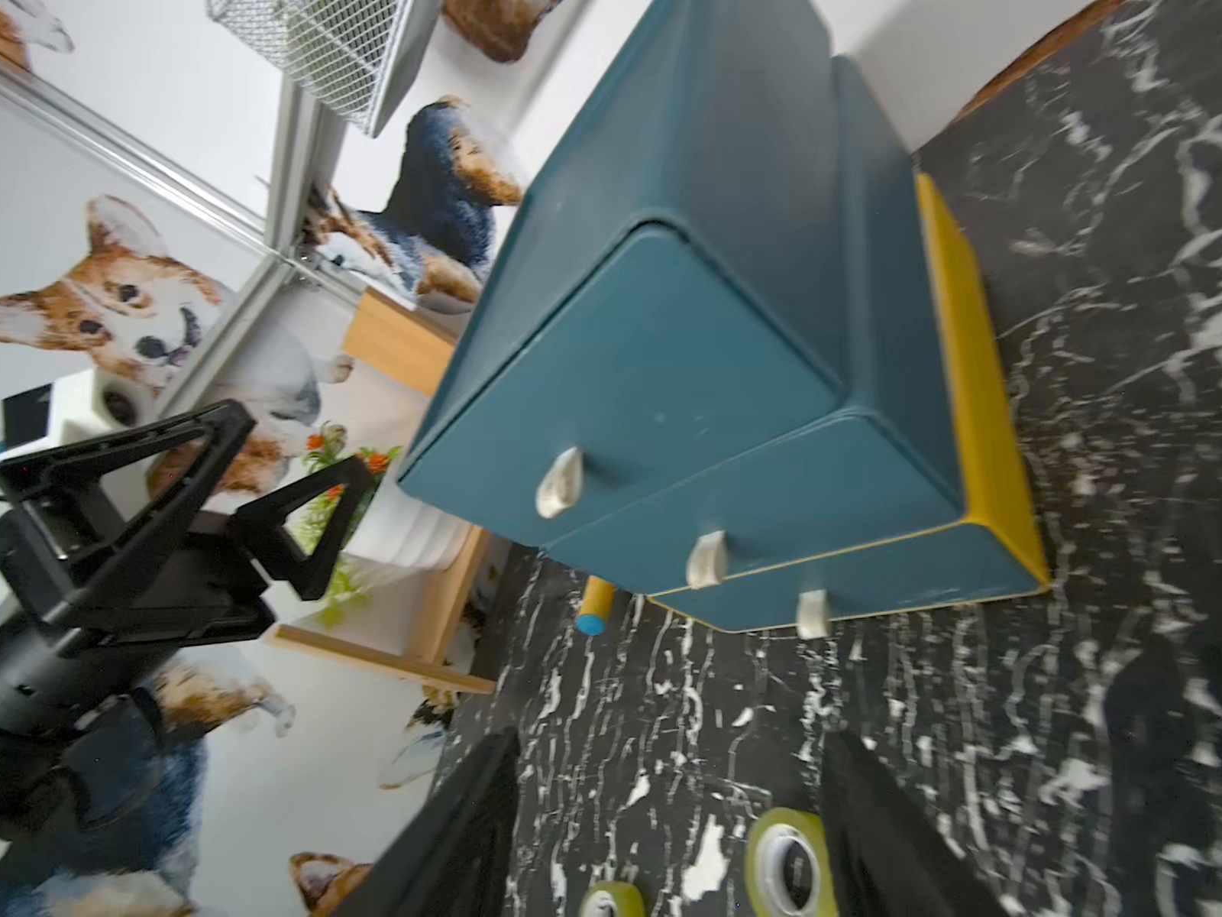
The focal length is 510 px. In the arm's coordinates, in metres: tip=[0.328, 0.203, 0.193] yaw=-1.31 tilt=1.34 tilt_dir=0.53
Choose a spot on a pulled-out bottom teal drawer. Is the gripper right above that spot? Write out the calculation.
Pulled-out bottom teal drawer: pixel (953, 565)
Where the gripper would land: (1051, 871)
Offset right in the picture ≈ 0.021 m (measured parallel to the ground, though from here the point appears left of the landing spot)
Offset up in the picture ≈ 0.087 m
Picture right, in the arm's axes = (cos(yaw), sin(yaw)) = (cos(-1.31), sin(-1.31)) = (0.258, -0.966)
Picture up, in the arm's axes = (-sin(yaw), cos(yaw)) = (0.966, 0.258)
Move = offset right × picture right + offset up × picture up = 0.021 × (0.258, -0.966) + 0.087 × (0.966, 0.258) = (0.089, 0.002) m
Target = tip + move = (0.328, 0.203) + (0.089, 0.002) = (0.417, 0.205) m
Distance to move = √(0.089² + 0.002²) = 0.089 m
Lined up (within 0.02 m)? 0.089 ≥ 0.02, so no
